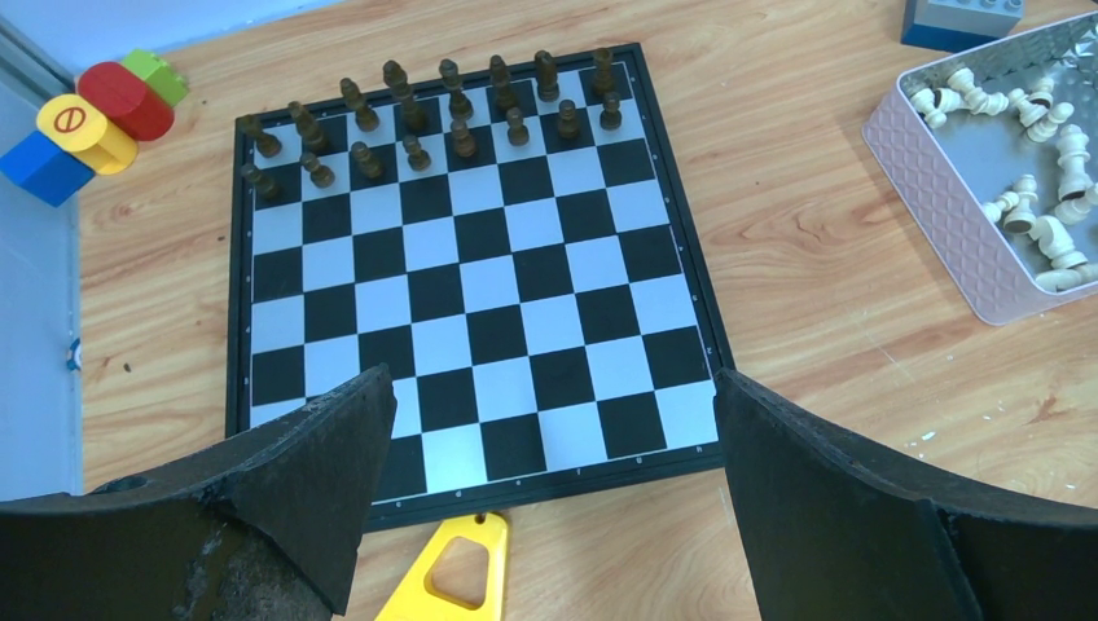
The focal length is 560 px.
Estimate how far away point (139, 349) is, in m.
0.389
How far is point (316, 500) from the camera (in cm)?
10.1
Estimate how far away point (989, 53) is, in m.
0.384
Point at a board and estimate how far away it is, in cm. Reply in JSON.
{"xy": [497, 272], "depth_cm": 36.8}
